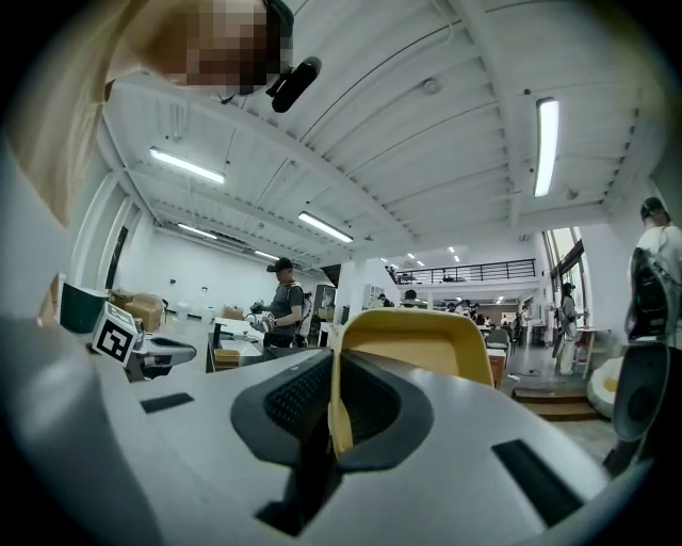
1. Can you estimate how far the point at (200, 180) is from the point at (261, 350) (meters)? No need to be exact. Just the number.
3.1
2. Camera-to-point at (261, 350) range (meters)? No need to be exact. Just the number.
1.2
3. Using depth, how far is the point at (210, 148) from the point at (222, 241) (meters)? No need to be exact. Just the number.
3.6
